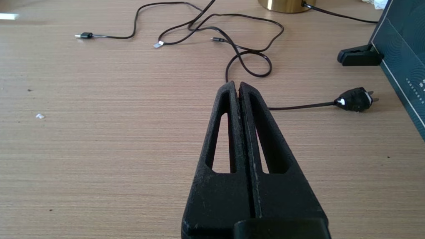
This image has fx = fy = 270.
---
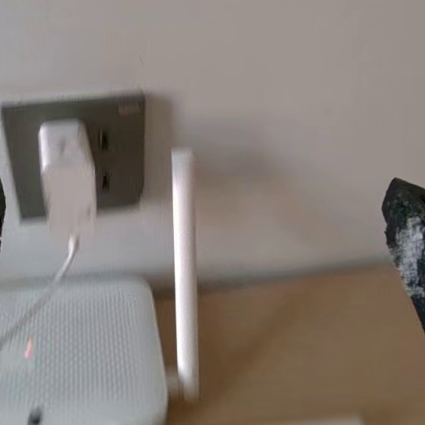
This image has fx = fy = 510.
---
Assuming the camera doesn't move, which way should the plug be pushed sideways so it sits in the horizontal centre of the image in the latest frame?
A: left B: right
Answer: B: right
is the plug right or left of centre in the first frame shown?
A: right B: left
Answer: A: right
